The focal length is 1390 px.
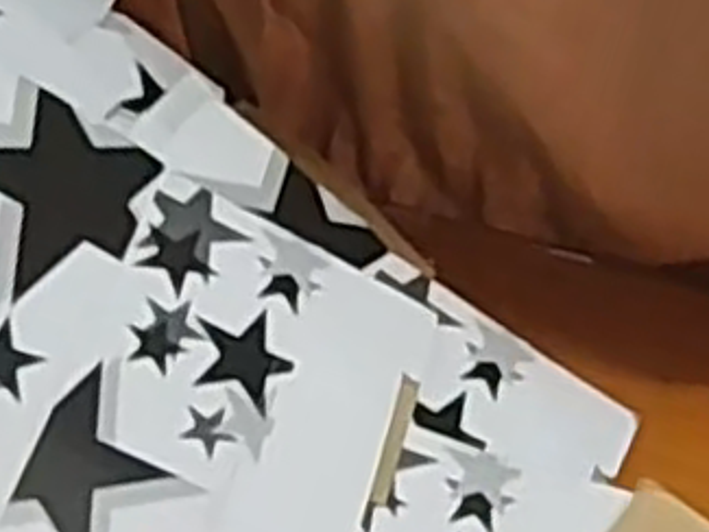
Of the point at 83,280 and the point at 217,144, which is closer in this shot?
the point at 83,280

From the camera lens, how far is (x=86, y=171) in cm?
75.8

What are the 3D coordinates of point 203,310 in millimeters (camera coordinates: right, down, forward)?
(-82, 24, 752)

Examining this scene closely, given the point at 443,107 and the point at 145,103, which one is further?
the point at 443,107

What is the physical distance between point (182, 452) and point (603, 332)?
41.0 centimetres

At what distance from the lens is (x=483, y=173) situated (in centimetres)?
96.1

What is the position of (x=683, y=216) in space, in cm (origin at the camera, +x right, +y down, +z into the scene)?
(20.6, -3.0, 88.2)

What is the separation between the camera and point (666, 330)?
99.6cm

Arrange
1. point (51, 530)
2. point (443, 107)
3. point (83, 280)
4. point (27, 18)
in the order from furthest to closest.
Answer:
1. point (443, 107)
2. point (27, 18)
3. point (83, 280)
4. point (51, 530)

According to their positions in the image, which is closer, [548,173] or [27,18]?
[27,18]

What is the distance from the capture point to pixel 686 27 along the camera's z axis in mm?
774

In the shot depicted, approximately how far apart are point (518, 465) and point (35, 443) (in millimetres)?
273

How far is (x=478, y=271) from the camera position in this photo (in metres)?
1.030

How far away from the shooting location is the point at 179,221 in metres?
0.772

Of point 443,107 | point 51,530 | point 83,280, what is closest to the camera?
point 51,530

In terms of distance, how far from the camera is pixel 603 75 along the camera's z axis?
83.0cm

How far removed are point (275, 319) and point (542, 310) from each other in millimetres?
309

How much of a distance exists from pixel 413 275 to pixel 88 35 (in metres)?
0.240

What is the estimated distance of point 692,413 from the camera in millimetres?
989

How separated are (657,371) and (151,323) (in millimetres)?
422

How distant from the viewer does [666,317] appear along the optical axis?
3.267 ft

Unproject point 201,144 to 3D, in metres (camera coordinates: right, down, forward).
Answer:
(-0.089, -0.070, 0.814)

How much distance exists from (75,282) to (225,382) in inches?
3.75
